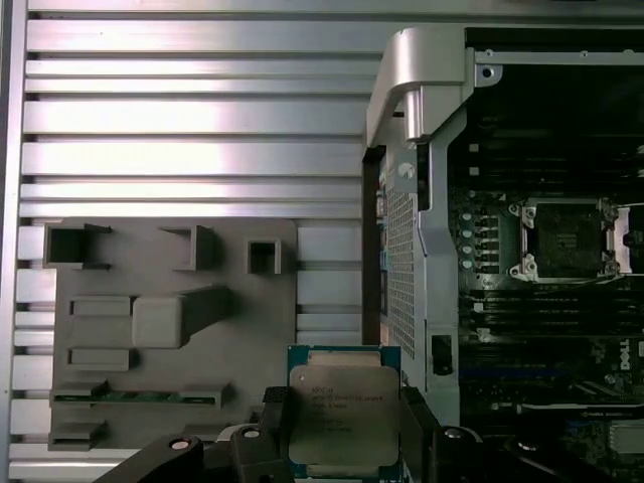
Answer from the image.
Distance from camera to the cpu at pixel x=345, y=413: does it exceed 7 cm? yes
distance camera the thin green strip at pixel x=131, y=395 about 34.8 cm
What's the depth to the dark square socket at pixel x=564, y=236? about 34.8 cm
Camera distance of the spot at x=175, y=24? about 38.1 cm
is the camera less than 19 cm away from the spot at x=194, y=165 no
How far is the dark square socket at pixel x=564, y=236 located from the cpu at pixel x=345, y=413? about 29.3 cm
